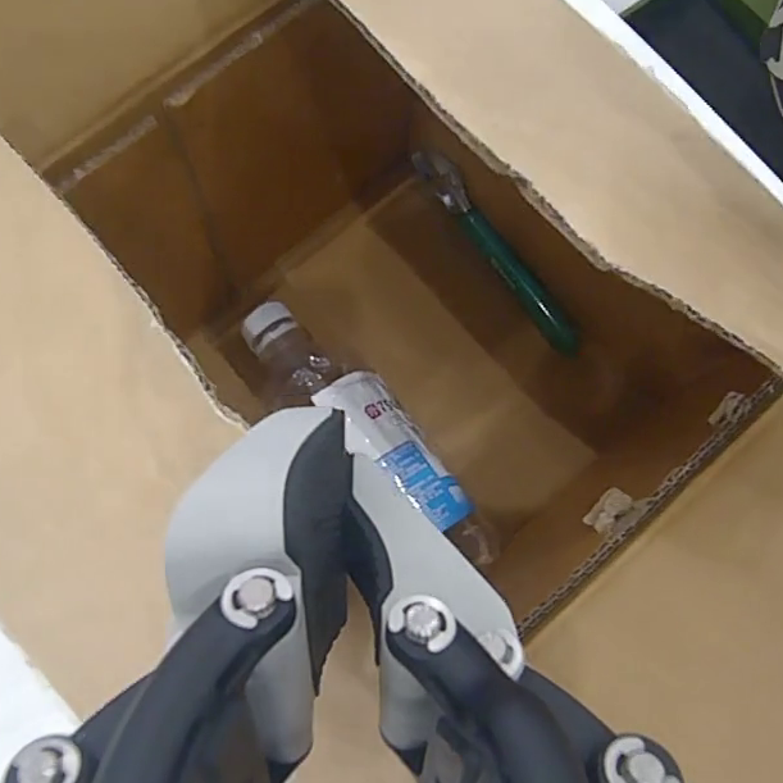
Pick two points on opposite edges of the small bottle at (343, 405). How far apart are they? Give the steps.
True size ≈ 15.7 cm
Edge pixels: (242, 326), (473, 507)
Size in pixels = √((473 - 242)² + (507 - 326)²) = 293 px
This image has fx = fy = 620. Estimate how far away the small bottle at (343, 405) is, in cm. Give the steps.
Depth = focal length × true size / size in pixels = 620 × 15.7 / 293 = 33.2 cm
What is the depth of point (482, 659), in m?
0.083
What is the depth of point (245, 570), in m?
0.095
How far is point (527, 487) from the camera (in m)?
0.357
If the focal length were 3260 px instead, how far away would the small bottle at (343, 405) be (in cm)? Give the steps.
Depth = focal length × true size / size in pixels = 3260 × 15.7 / 293 = 174.7 cm
